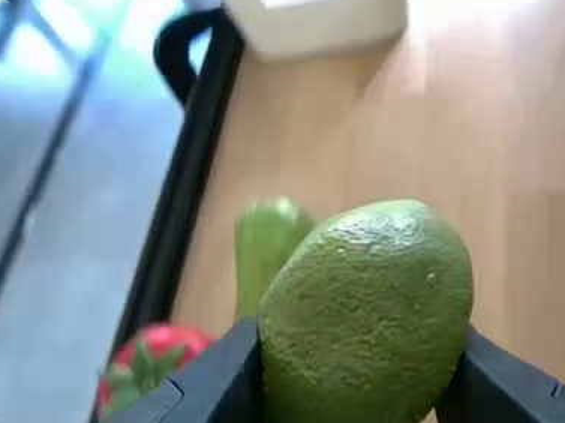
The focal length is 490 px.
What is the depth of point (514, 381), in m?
0.072
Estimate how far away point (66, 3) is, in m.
2.238
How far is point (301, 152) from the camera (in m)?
0.327
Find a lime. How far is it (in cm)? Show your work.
Position in the image: (366, 332)
Endpoints: (262, 343), (467, 334)
Apparent size = √((467 − 262)² + (343 − 334)²) = 205 px
Actual size ≈ 3.7 cm
Distance = focal length × actual size / apparent size = 490 × 3.7 / 205 = 8.8 cm
